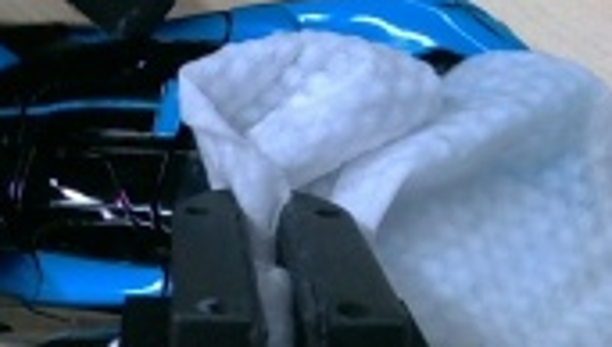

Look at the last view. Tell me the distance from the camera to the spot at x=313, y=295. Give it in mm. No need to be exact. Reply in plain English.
Somewhere near 73 millimeters.
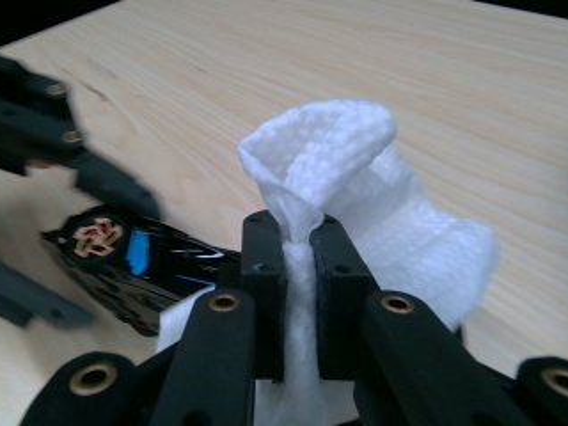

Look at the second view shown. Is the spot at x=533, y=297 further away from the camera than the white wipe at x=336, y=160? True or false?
True.
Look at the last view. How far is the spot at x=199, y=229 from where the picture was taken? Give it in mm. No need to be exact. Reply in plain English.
About 214 millimeters from the camera.
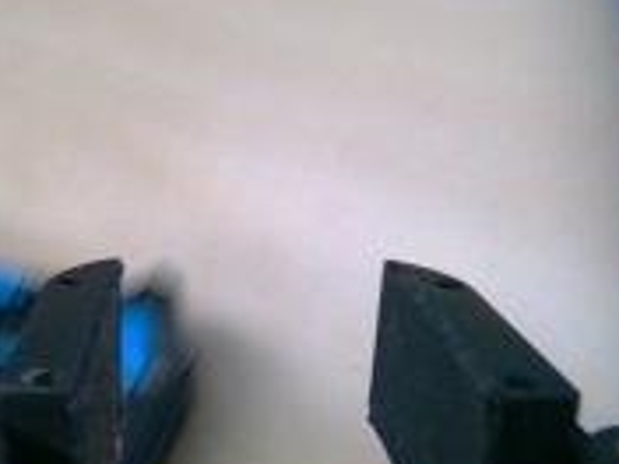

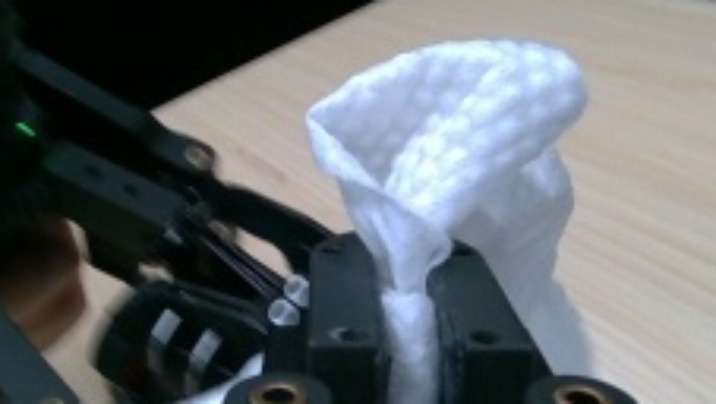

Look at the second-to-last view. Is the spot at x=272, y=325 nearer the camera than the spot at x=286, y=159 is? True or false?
True.
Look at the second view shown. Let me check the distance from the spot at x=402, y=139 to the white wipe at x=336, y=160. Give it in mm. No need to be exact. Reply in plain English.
~172 millimeters
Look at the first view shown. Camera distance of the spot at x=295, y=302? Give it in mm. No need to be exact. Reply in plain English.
Depth: 80 millimeters.
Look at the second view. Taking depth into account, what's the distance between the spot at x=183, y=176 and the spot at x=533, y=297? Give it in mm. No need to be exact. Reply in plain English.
It's about 196 millimeters.
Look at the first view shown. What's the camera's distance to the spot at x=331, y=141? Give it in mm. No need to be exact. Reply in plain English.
About 97 millimeters from the camera.
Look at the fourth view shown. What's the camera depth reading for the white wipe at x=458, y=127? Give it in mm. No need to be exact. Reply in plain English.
I'd say 105 millimeters.
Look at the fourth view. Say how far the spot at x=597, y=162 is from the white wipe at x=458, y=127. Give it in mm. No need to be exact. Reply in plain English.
Best guess: 276 millimeters.
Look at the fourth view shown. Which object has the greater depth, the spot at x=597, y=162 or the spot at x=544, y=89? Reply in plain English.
The spot at x=597, y=162.
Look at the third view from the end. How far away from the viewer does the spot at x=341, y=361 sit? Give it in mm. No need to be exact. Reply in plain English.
I'd estimate 78 millimeters.
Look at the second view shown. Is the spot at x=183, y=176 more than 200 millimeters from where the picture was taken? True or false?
True.
